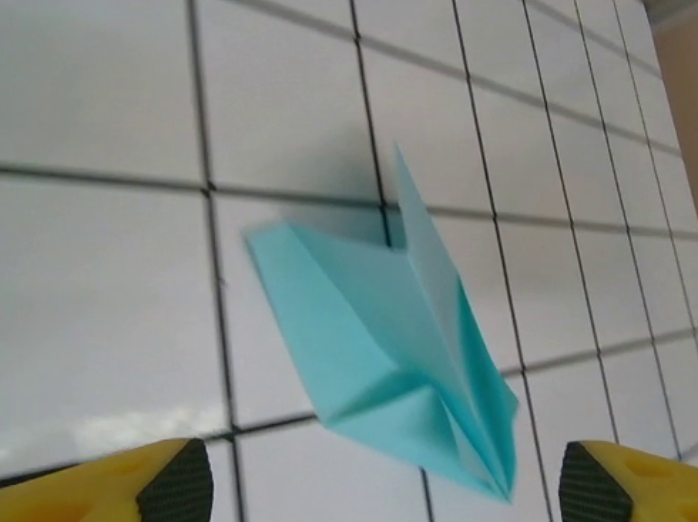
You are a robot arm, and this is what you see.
Q1. I need the distance from the fingertips to the slim light turquoise paper plane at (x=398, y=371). Round it.
A1. 19 centimeters

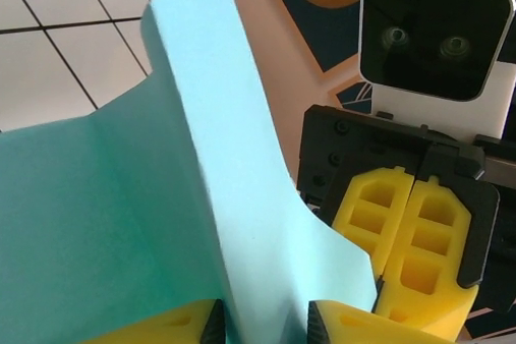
Q2. I need the distance from the fingertips to the slim light turquoise paper plane. Round it.
A2. 4 centimeters

